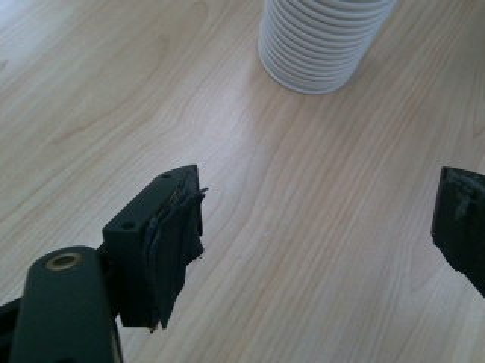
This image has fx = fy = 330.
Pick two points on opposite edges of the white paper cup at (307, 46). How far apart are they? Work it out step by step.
Real size ≈ 7.2 cm
Endpoints: (258, 46), (369, 46)
Apparent size = 369 - 258 = 111 px
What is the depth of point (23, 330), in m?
0.047
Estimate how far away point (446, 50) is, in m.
0.266
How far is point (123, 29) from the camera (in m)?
0.218
